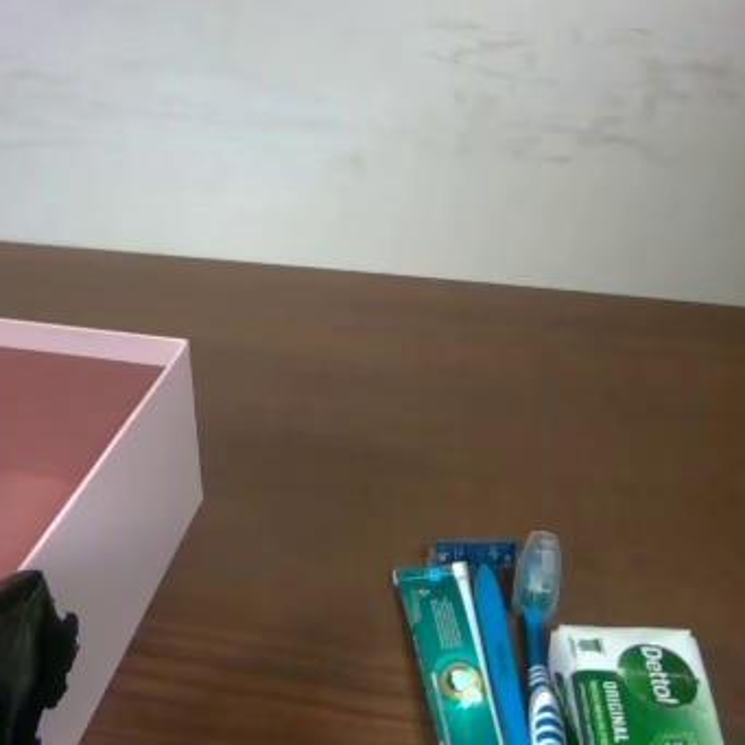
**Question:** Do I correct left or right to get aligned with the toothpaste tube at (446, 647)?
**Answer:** Right

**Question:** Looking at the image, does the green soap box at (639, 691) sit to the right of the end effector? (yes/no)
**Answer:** Yes

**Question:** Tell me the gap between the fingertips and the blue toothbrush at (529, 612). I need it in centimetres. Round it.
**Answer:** About 22 centimetres

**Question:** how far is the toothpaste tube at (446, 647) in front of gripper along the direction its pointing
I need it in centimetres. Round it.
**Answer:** About 13 centimetres

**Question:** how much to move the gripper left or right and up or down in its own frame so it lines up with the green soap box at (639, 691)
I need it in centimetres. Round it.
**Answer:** 8 centimetres right, 14 centimetres down

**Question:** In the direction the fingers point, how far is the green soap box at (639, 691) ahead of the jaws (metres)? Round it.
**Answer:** About 0.10 metres

